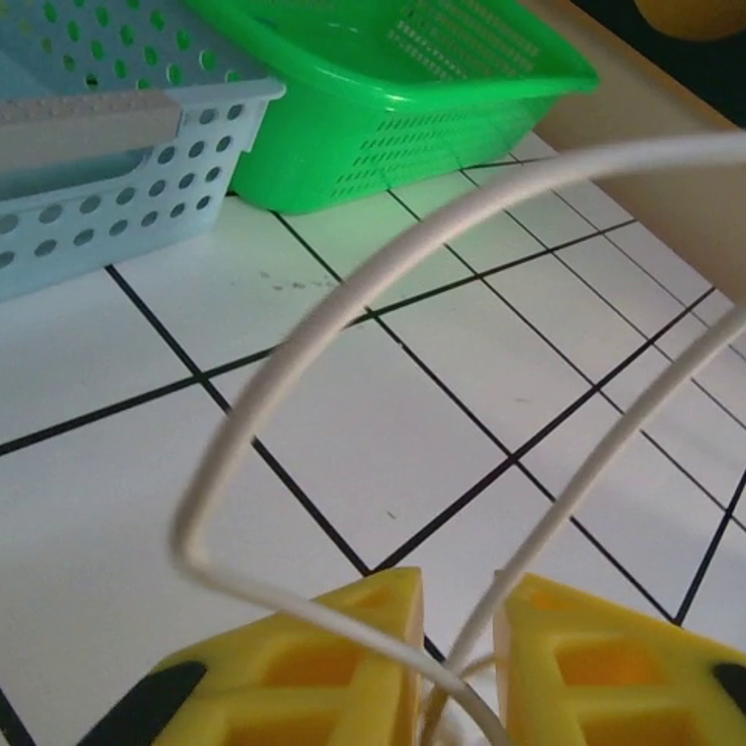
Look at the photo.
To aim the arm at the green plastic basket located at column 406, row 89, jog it 2.0 centimeters left and 6.6 centimeters up.
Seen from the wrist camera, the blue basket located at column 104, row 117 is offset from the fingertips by 10.2 centimeters left.
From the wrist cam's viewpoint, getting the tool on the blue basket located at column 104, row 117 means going up.
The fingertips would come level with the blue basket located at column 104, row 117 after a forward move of 12.4 centimeters.
